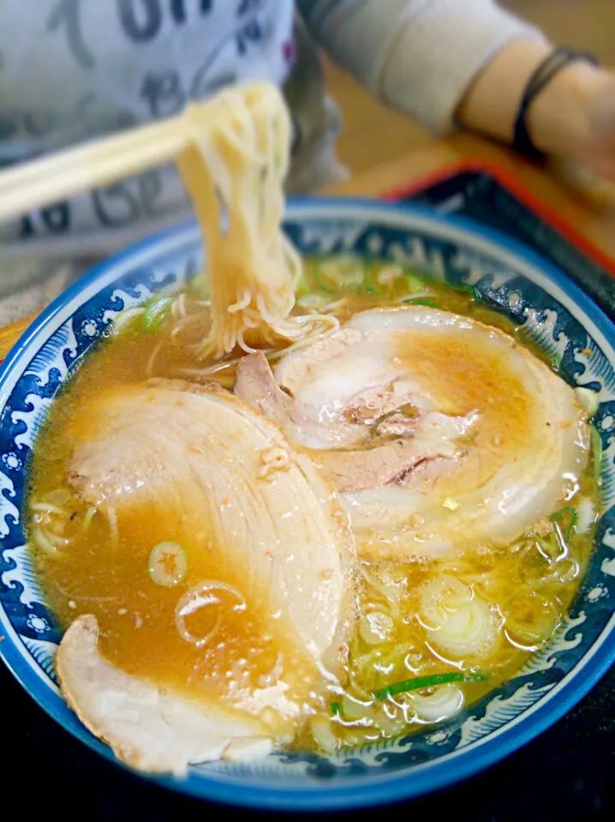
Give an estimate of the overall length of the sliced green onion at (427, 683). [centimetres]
3.2 cm
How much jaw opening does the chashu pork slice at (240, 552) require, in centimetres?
8.8 cm
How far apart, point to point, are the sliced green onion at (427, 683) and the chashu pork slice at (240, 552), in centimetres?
6.5 cm
